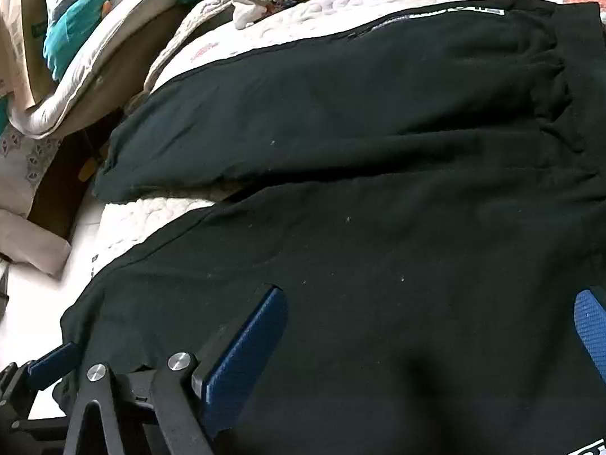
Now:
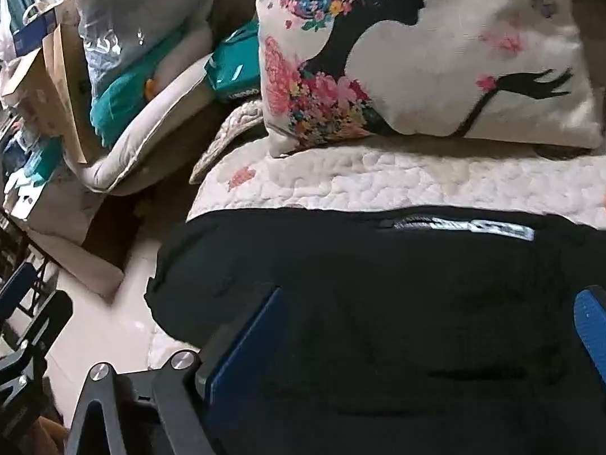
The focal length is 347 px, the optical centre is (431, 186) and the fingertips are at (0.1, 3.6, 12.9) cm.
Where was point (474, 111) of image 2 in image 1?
out of view
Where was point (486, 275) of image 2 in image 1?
[463, 48]
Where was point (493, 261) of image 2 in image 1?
[469, 38]
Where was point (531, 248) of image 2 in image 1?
[504, 23]
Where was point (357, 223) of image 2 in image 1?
[331, 42]
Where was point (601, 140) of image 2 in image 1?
out of view
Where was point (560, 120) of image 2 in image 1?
out of view
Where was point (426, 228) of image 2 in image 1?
[404, 20]
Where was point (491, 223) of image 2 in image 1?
[465, 9]
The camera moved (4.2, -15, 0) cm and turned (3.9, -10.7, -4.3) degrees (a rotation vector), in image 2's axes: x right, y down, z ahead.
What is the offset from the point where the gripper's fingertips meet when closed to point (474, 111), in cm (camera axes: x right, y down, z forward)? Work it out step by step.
Match in image 1: out of view, so can't triangulate
Depth ≈ 28.4 cm
Right of the camera = (x − centre x) × depth / focal length = (474 − 431) × 28.4 / 347 = 3.5 cm
Down from the camera = (y − centre y) × depth / focal length = (111 − 186) × 28.4 / 347 = -6.1 cm
Offset = (right, down, depth) − fingertips = (3.5, -6.1, 28.4) − (0.1, 3.6, 12.9) = (3.4, -9.7, 15.5) cm
Between the fingers? no
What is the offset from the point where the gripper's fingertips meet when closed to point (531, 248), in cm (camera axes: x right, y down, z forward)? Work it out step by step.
Match in image 1: (504, 23)
Lens distortion: too large to triangulate
Depth ≈ 23.3 cm
Right of the camera ≈ 7.0 cm
Down from the camera ≈ 4.4 cm
Offset = (right, down, depth) − fingertips = (7.0, 4.4, 23.3) − (0.1, 3.6, 12.9) = (6.9, 0.8, 10.4) cm
Between the fingers? no
